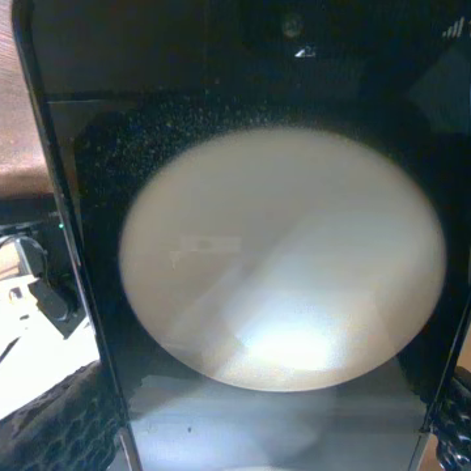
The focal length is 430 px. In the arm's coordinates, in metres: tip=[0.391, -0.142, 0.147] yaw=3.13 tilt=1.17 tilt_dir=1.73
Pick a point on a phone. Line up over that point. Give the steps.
Phone: at (416, 79)
Going straight down, the gripper lands at: (280, 386)
Offset right in the picture ≈ 0.039 m
Offset up in the picture ≈ 0.035 m
Picture right, in the arm's axes = (cos(yaw), sin(yaw)) = (cos(3.13), sin(3.13)) = (-1.000, 0.012)
Picture up, in the arm's axes = (-sin(yaw), cos(yaw)) = (-0.012, -1.000)
Move = offset right × picture right + offset up × picture up = 0.039 × (-1.000, 0.012) + 0.035 × (-0.012, -1.000) = (-0.039, -0.035) m
Goal = tip + move = (0.391, -0.142) + (-0.039, -0.035) = (0.352, -0.177) m
Distance to move = √((-0.039)² + (-0.035)²) = 0.052 m
Lined up to begin with (within 0.02 m)? 0.052 ≥ 0.02, so no
